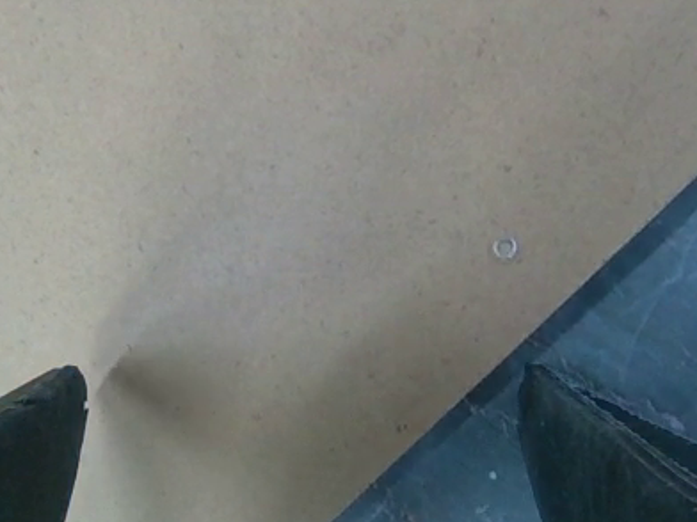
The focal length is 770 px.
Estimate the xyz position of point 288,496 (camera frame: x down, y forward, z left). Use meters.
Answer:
(0.046, 0.148, 0.012)

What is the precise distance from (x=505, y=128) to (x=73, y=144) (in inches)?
3.43

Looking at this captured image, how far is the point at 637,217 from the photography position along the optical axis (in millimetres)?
135

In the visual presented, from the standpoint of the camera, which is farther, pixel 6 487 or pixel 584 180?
pixel 584 180

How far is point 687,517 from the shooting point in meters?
0.09

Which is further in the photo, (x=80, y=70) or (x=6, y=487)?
(x=80, y=70)

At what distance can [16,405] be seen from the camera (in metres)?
0.11

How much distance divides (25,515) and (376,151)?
86mm

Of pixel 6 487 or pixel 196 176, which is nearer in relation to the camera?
pixel 6 487

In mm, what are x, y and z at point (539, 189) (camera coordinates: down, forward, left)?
(-12, 137, -33)

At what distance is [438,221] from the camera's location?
0.462ft

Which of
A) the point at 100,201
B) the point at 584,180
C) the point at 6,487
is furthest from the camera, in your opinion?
the point at 100,201

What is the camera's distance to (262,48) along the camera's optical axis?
0.15m

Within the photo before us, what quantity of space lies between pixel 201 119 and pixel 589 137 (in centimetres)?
7.2

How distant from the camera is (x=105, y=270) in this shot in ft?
0.51

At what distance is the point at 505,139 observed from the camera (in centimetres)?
13.8

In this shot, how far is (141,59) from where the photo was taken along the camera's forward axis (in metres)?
0.15

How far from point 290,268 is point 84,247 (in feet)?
0.15

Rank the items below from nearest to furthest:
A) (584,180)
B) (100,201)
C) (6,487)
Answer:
1. (6,487)
2. (584,180)
3. (100,201)

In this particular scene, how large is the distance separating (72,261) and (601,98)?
4.24 inches

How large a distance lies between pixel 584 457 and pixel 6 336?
0.12m

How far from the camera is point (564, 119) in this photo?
0.446 feet

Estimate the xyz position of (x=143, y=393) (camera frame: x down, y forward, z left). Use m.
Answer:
(0.027, 0.155, 0.042)
